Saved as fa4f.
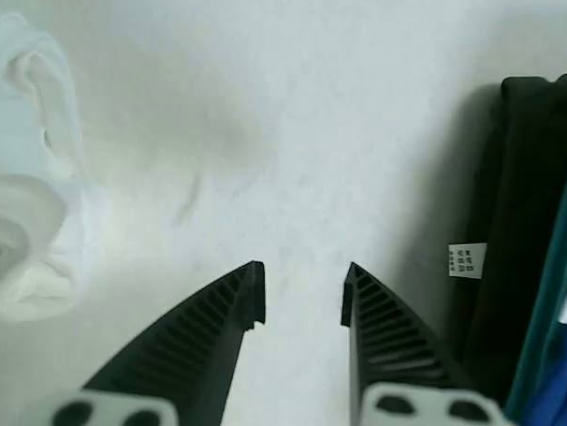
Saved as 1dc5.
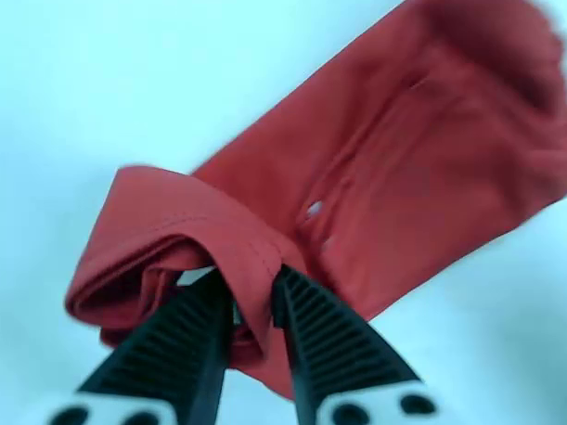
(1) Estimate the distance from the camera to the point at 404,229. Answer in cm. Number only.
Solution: 22.7
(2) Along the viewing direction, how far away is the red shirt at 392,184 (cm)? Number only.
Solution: 22.5
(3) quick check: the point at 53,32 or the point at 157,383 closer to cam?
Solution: point at 157,383
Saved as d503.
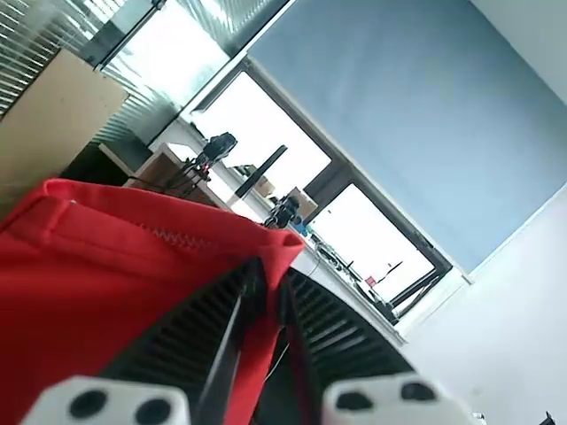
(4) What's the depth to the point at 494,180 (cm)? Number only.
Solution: 234.0
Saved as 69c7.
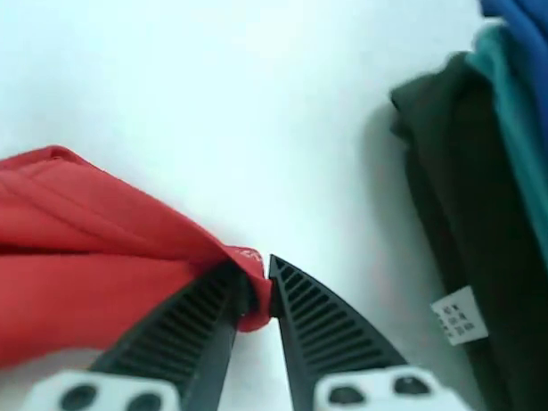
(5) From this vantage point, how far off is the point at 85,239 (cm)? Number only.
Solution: 13.7
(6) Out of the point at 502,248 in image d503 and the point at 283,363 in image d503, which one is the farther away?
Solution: point at 502,248 in image d503
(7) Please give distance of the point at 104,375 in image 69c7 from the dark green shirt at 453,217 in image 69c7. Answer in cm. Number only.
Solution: 9.4
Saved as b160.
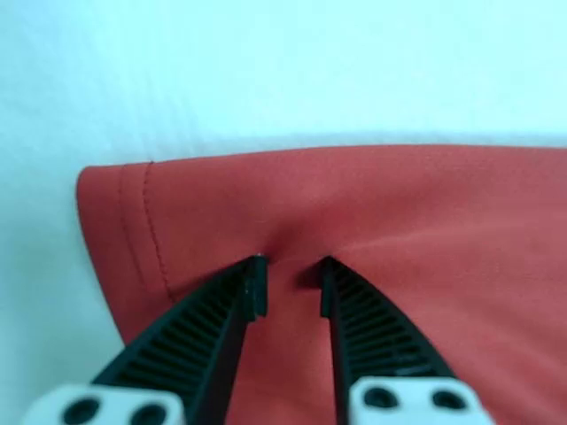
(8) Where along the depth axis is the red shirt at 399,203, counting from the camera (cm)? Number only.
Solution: 12.9
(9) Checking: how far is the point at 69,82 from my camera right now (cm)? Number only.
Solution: 12.1
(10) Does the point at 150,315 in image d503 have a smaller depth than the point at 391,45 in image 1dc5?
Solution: Yes.
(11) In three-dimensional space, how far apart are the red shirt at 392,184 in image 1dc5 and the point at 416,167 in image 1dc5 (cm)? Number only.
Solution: 1.5
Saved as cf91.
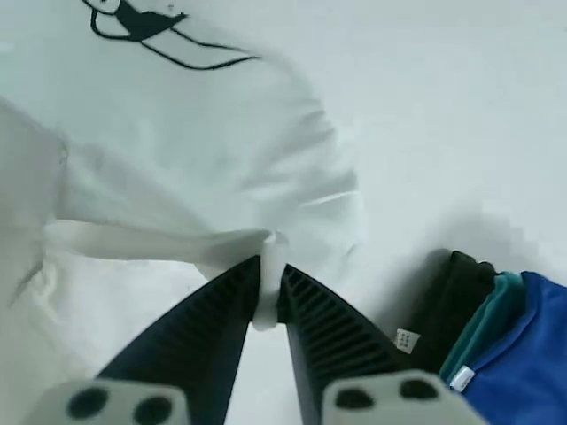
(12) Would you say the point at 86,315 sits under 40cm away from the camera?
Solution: Yes.
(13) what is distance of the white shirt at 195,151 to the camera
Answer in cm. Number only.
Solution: 25.0
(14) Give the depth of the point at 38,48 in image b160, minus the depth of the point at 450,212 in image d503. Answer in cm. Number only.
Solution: -224.9
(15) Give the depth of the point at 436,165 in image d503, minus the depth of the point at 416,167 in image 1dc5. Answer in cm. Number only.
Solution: 211.3
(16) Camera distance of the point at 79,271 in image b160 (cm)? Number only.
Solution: 13.9
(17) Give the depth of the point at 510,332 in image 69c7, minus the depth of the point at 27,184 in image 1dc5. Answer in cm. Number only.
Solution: -15.4
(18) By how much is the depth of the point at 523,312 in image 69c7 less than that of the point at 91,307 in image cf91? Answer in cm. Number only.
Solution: 13.7
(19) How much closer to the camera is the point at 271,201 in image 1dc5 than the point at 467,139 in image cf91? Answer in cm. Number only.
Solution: 6.3
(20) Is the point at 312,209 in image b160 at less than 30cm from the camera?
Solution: Yes.
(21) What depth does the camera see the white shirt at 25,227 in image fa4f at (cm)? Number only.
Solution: 17.1
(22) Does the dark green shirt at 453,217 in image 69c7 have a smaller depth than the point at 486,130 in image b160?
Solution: Yes.
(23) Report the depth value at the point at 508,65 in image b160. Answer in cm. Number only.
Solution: 13.0
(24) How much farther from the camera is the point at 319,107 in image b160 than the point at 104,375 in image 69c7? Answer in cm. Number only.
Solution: 5.3
